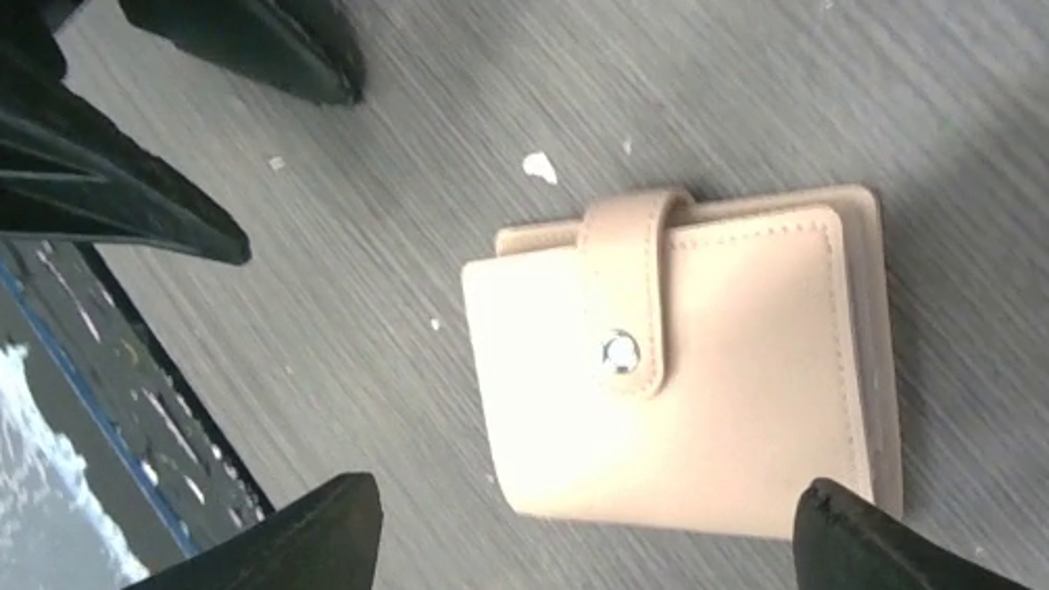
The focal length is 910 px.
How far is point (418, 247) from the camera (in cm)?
26.3
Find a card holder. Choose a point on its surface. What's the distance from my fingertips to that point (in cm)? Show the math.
Where the fingertips would meet: at (579, 496), depth ≈ 14.9 cm
Card holder: at (678, 322), depth ≈ 19.9 cm
Ahead = object depth − fingertip depth = 19.9 − 14.9 = 5.0 cm
Right of the fingertips ≈ 2.1 cm
Down from the fingertips ≈ -3.2 cm
Straight-line distance = √(ahead² + right² + down²) = √(5.0² + 2.1² + (-3.2)²) = 6.3 cm
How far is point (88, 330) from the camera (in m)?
0.389
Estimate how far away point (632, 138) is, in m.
0.214
